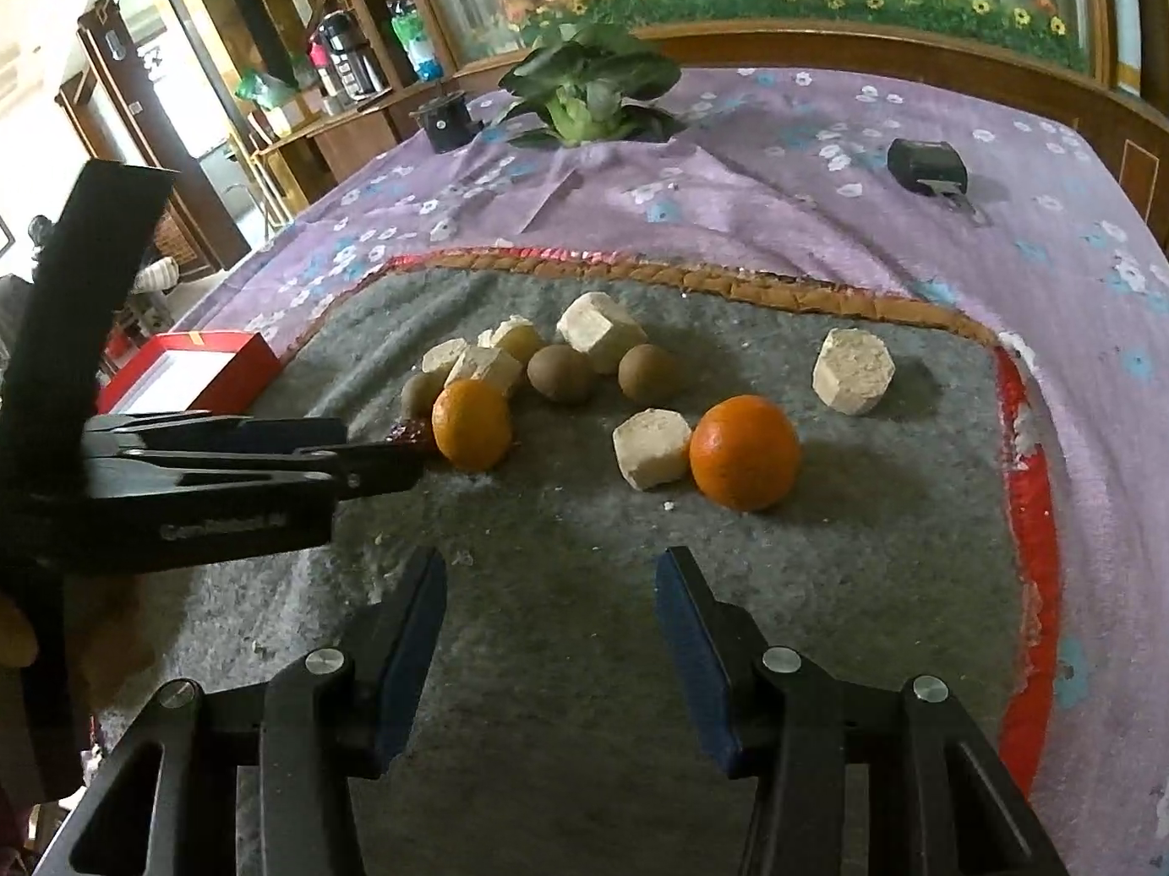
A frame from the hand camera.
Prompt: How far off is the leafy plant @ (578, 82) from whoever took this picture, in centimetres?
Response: 35.2 cm

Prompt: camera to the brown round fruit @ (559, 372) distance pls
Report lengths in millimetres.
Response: 195 mm

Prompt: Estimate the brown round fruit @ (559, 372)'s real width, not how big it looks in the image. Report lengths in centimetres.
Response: 2.6 cm

